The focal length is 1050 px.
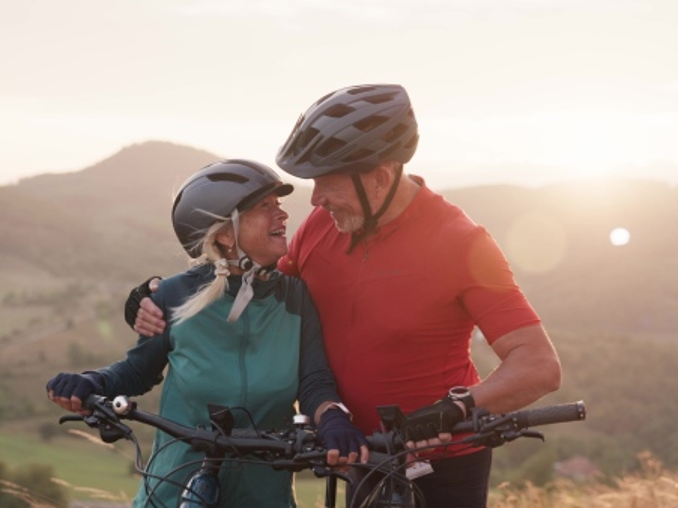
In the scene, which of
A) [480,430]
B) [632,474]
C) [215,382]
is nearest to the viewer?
[480,430]

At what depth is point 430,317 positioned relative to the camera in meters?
4.48

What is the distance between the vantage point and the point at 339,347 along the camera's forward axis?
464 cm

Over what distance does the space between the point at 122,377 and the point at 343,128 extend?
4.62 ft

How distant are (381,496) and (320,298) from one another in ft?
4.51

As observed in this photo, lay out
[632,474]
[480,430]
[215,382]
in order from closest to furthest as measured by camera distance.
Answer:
[480,430]
[215,382]
[632,474]

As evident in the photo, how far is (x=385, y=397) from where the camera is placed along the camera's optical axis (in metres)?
4.59

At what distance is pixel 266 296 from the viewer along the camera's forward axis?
4.33m

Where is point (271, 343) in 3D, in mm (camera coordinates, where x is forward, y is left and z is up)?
(4244, 273, -362)

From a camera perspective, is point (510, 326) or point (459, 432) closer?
point (459, 432)

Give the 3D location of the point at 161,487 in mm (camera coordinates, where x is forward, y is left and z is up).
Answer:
(4147, 698, -921)

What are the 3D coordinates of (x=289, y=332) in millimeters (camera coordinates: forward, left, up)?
(4320, 204, -325)

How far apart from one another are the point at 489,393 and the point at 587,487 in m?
6.33

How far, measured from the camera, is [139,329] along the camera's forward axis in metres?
4.47

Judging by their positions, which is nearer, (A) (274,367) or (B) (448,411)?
(B) (448,411)

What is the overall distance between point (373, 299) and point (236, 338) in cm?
68

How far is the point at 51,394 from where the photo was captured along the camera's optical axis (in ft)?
12.9

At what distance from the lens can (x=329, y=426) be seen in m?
3.60

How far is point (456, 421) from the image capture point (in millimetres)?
3468

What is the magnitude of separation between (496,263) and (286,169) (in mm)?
1010

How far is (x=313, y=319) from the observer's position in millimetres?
4480

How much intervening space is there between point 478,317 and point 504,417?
96cm

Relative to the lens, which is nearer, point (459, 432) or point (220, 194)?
point (459, 432)
